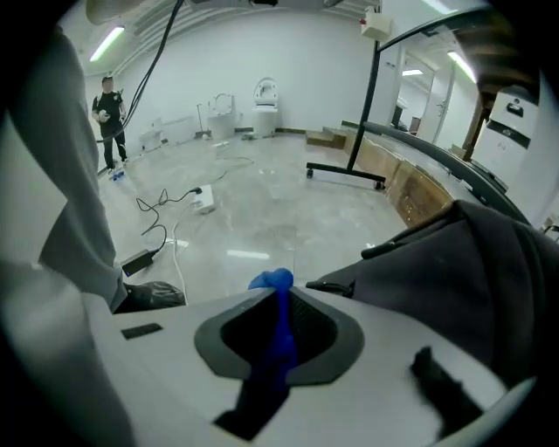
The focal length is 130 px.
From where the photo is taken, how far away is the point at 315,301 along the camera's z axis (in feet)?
0.243

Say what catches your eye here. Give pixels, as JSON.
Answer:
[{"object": "blue cloth", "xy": [272, 280]}]

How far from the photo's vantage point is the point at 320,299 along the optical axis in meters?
0.077
